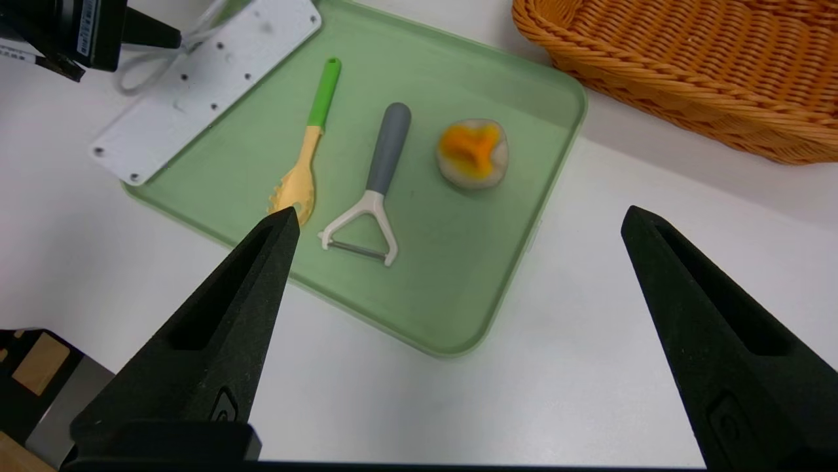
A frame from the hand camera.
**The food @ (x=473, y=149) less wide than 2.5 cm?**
No.

